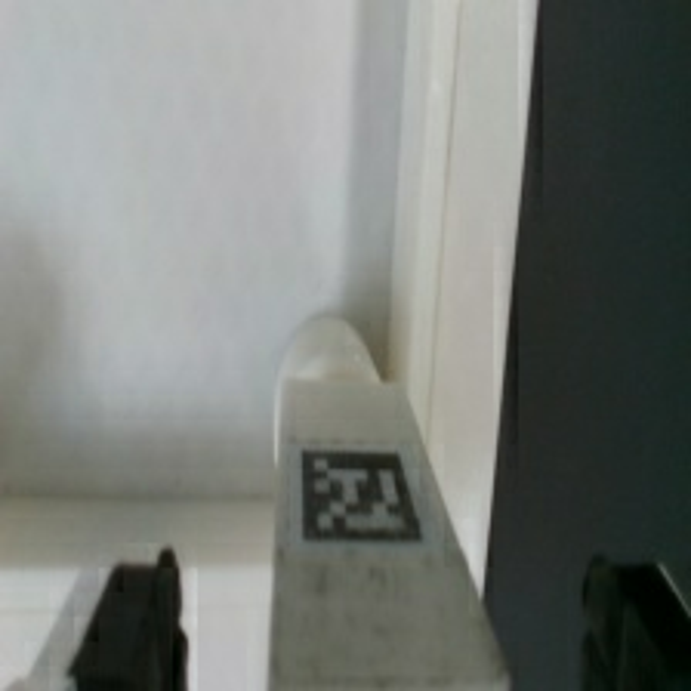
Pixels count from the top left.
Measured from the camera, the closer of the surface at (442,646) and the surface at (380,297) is the surface at (442,646).
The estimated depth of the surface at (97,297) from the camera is 13.9 centimeters.
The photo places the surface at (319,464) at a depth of 9.3 centimeters.
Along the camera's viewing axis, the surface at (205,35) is 13.5 centimeters out.
